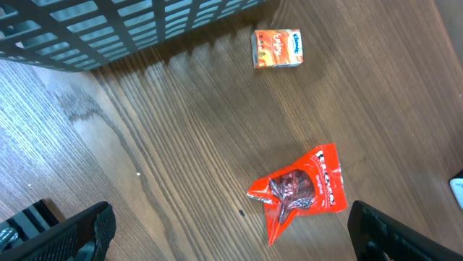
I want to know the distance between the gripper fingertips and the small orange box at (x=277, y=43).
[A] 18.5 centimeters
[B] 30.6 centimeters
B
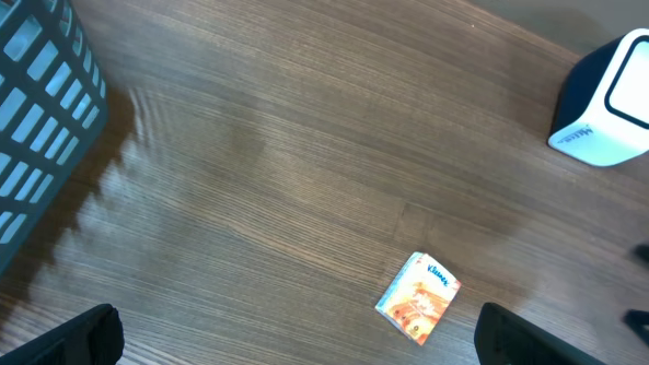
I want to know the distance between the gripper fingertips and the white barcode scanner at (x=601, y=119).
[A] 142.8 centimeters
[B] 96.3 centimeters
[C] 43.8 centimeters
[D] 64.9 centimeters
C
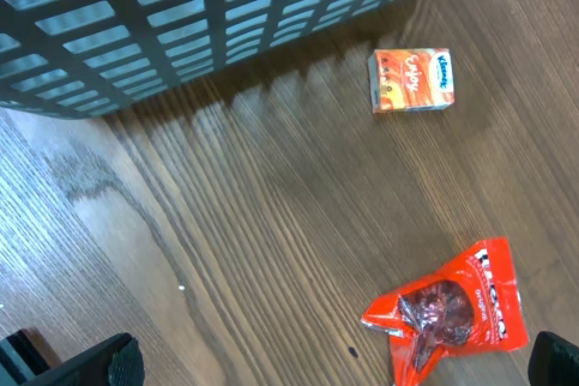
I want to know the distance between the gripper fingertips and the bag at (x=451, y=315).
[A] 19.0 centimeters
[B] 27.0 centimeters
B
